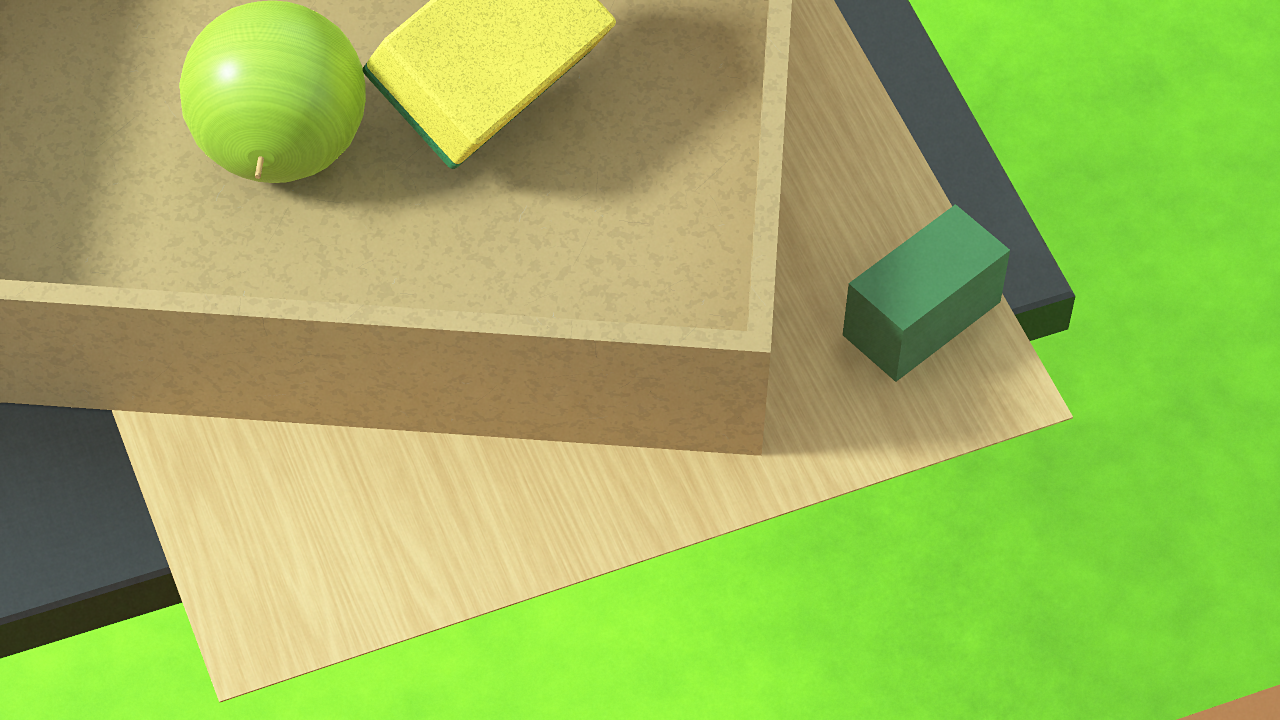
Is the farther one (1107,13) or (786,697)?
(1107,13)

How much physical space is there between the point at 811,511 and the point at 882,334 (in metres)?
1.095

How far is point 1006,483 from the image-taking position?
2.451m

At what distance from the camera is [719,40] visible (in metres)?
1.465

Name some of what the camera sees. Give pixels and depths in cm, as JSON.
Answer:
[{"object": "block", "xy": [925, 292], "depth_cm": 134.1}]

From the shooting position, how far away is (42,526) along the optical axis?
4.308 feet

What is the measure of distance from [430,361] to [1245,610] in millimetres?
1230

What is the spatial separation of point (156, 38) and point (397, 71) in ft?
0.494

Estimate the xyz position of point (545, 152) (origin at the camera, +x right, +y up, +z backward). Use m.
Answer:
(-0.042, 0.093, -1.425)

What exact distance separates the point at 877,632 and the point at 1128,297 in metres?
0.378

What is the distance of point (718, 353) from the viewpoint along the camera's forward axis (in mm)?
1280

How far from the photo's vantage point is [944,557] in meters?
2.412

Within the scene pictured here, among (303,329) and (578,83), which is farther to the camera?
(578,83)

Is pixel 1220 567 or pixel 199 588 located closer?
pixel 199 588

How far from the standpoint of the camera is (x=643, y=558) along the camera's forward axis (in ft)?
4.291

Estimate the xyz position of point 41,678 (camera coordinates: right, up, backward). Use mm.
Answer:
(-438, -233, -2338)

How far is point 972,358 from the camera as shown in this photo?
136.8cm

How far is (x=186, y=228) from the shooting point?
1397mm
